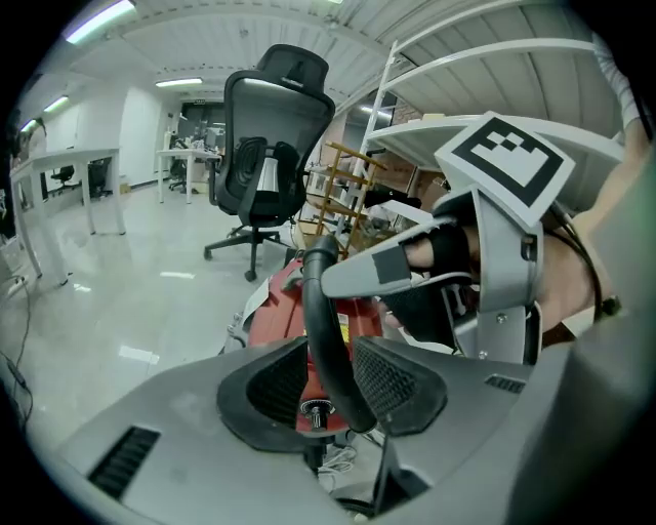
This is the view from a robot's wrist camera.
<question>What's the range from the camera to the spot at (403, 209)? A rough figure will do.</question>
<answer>About 0.65 m from the camera.</answer>
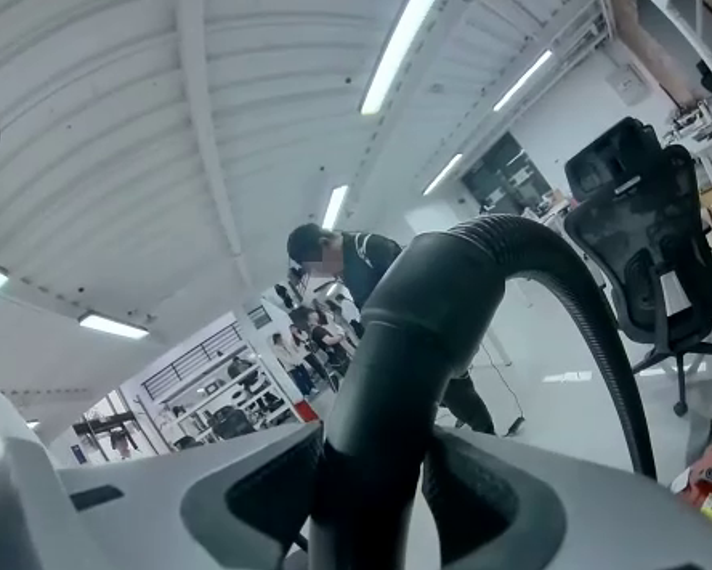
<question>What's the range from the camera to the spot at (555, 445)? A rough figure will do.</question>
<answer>About 0.84 m from the camera.</answer>
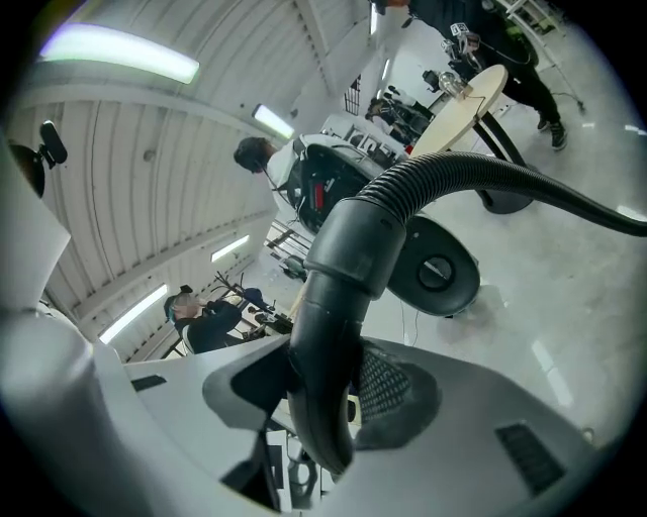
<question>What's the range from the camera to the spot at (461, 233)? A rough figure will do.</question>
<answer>About 1.08 m from the camera.</answer>
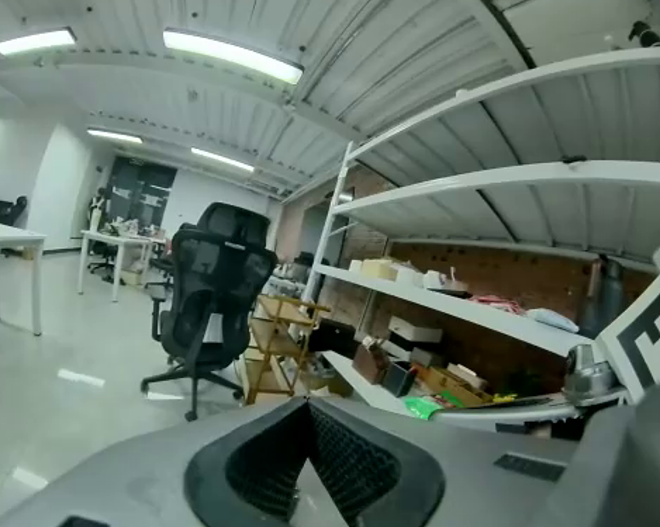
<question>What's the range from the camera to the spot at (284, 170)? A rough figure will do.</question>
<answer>About 4.28 m from the camera.</answer>
